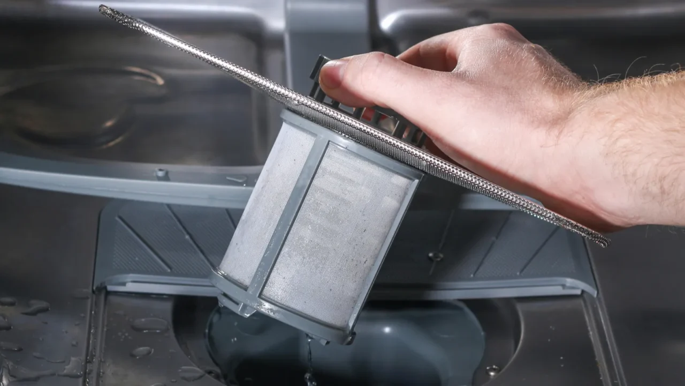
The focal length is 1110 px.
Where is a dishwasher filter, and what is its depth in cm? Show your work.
Position in the image: (359, 129)
Edges: (99, 9), (606, 242)
Span in pixels = sqrt((606 - 99)^2 + (242 - 9)^2) = 558 px
Real span: about 23.5 cm
Depth = focal length * real span / span in pixels = 1110 * 23.5 / 558 = 46.7 cm
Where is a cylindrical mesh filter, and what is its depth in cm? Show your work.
Position in the image: (315, 231)
Edges: (274, 315), (356, 144)
Span in pixels = sqrt((356 - 274)^2 + (315 - 144)^2) = 190 px
Real span: about 8.5 cm
Depth = focal length * real span / span in pixels = 1110 * 8.5 / 190 = 49.7 cm
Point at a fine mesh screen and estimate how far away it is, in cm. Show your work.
Position in the image: (336, 237)
Edges: (301, 312), (371, 162)
Span in pixels = sqrt((371 - 301)^2 + (312 - 162)^2) = 166 px
Real span: about 7.4 cm
Depth = focal length * real span / span in pixels = 1110 * 7.4 / 166 = 49.5 cm
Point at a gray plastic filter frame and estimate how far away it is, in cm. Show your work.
Position in the image: (286, 224)
Edges: (271, 317), (359, 146)
Span in pixels = sqrt((359 - 271)^2 + (317 - 146)^2) = 192 px
Real span: about 8.7 cm
Depth = focal length * real span / span in pixels = 1110 * 8.7 / 192 = 50.3 cm
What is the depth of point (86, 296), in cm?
56.9
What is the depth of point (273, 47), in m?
0.784
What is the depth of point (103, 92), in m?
0.764
